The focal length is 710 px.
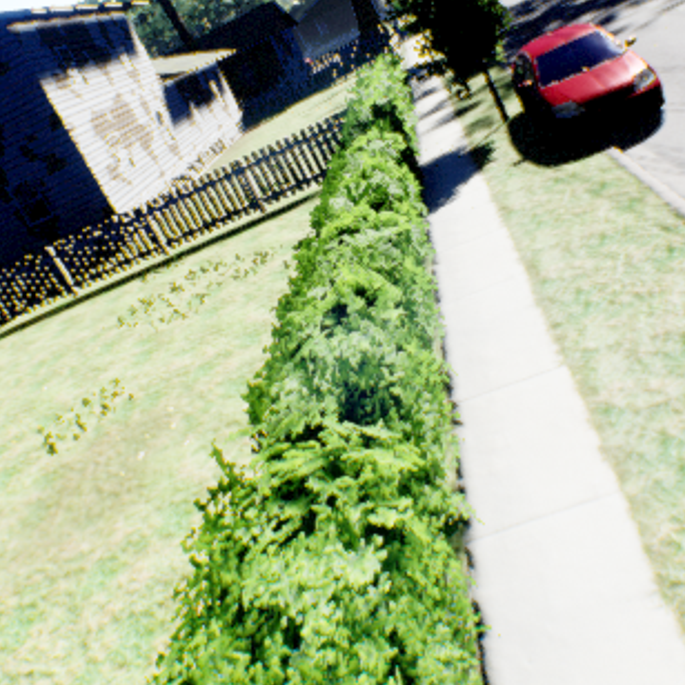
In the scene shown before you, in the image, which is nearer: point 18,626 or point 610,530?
point 610,530

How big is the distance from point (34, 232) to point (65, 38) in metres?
7.14

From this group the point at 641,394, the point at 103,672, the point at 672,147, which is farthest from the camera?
the point at 672,147

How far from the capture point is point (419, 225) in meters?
10.6

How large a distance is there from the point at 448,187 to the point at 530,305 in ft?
18.8

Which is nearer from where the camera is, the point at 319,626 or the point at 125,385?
the point at 319,626

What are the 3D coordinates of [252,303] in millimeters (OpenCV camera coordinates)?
(-1632, -804, 13001)

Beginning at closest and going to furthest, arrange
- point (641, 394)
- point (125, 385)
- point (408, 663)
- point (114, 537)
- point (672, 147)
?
point (408, 663), point (641, 394), point (114, 537), point (672, 147), point (125, 385)

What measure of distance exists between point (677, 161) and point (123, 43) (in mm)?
25855

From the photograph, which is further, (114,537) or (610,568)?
(114,537)

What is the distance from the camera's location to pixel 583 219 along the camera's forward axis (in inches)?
369

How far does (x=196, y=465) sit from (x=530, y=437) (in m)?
4.21

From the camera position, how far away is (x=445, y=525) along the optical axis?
18.5 feet

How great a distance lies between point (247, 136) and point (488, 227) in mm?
30326

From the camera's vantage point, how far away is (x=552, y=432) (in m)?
6.21

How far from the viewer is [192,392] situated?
1076 centimetres

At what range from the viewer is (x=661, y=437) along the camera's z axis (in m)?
5.59

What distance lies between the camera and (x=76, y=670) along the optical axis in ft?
22.1

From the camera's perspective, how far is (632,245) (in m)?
8.19

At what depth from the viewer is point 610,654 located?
175 inches

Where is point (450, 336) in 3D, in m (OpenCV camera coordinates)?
(1.25, -0.13, 8.38)

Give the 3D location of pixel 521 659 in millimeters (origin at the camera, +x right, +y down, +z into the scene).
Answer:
(1072, 1827, 4696)

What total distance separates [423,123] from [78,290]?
11435 mm
